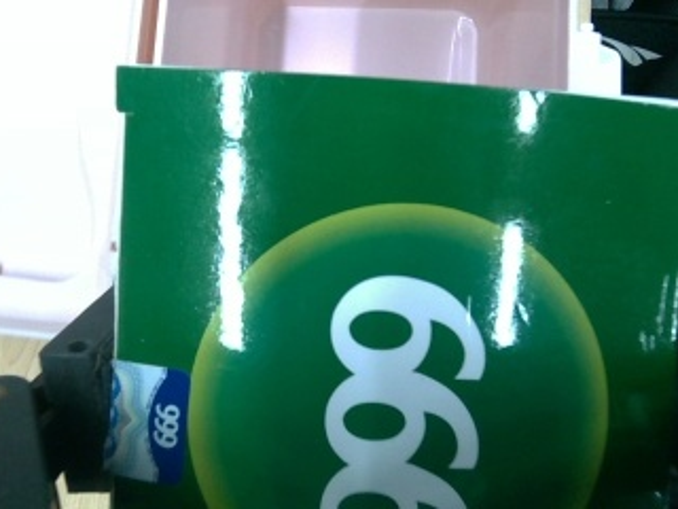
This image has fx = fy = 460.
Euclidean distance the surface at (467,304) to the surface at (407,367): 1.3 centimeters
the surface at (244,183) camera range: 6.6 centimeters
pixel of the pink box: (1,160)
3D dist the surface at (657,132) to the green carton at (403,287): 4.2 centimeters
